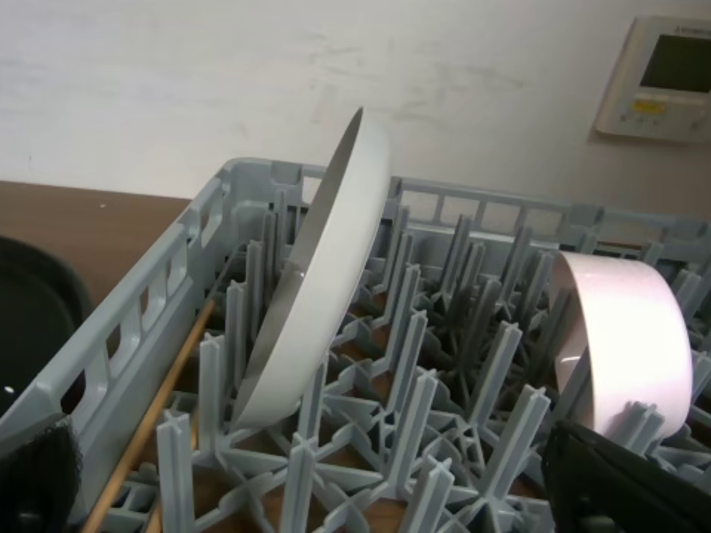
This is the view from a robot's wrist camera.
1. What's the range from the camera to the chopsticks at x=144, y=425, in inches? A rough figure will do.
Approximately 10 inches.
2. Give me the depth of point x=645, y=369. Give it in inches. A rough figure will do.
Approximately 10 inches.
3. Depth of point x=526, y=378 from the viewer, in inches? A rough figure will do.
Approximately 15 inches.
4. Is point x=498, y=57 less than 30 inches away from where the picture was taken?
Yes.
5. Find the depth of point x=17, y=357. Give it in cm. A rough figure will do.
Approximately 32 centimetres.
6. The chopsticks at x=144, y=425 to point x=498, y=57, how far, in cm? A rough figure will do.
Approximately 52 centimetres.
